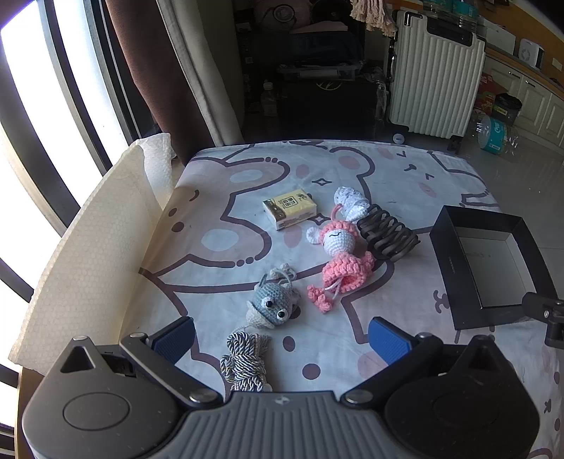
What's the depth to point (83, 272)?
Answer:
The distance from the camera to point (83, 272) comes out to 273mm.
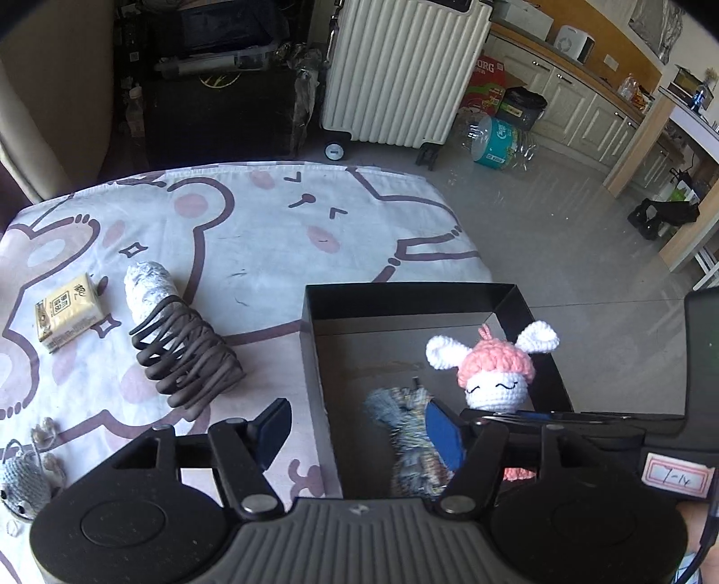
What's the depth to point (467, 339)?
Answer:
The distance from the camera to point (467, 339) comes out to 329mm.
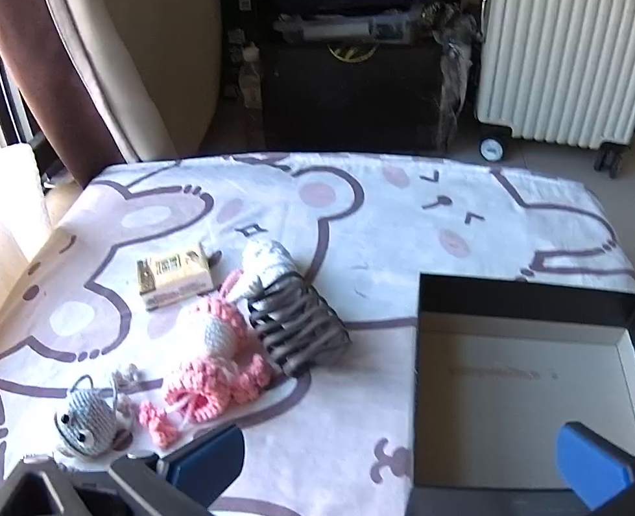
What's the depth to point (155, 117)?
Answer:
The distance from the camera to point (155, 117) comes out to 660mm.
